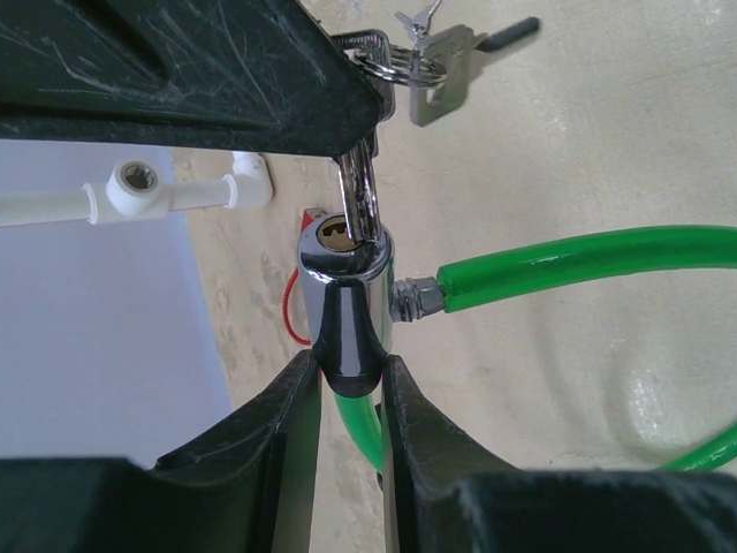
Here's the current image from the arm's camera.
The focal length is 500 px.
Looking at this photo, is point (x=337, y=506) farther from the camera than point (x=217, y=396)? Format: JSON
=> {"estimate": false}
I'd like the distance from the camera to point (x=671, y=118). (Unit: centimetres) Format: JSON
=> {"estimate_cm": 24.4}
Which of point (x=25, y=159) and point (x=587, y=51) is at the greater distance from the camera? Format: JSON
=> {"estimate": "point (x=25, y=159)"}
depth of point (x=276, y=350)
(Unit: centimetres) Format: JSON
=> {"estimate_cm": 56.7}
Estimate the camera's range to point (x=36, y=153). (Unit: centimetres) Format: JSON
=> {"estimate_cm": 62.4}
